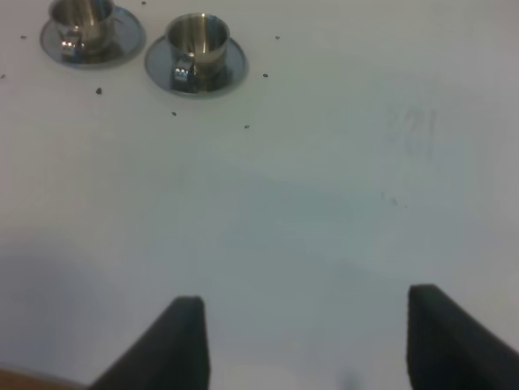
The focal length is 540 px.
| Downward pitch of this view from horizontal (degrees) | 53 |
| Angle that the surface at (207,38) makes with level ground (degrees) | 56 |
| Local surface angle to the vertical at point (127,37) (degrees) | 79 |
